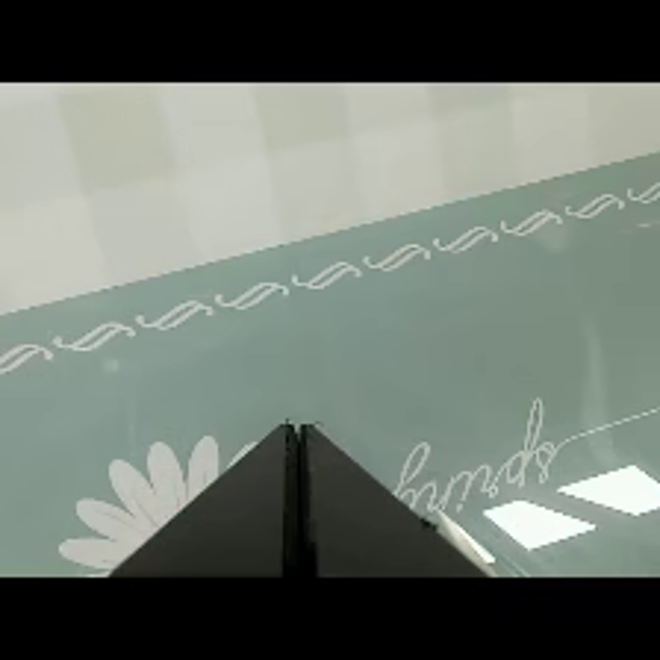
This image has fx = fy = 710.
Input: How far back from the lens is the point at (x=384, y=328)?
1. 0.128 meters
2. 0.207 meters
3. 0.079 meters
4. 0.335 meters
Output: 4
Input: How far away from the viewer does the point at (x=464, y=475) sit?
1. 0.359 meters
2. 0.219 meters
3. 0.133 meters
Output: 1
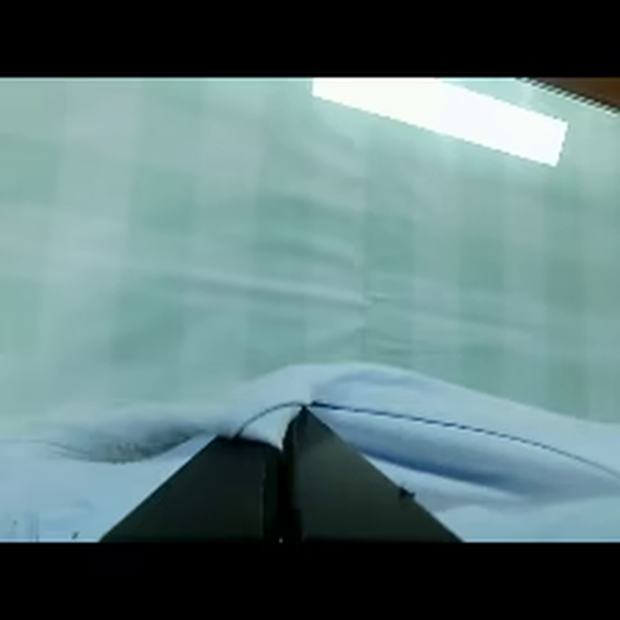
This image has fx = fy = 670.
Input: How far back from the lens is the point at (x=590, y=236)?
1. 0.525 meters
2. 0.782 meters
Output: 1
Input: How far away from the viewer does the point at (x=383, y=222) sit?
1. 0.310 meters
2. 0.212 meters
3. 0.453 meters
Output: 3
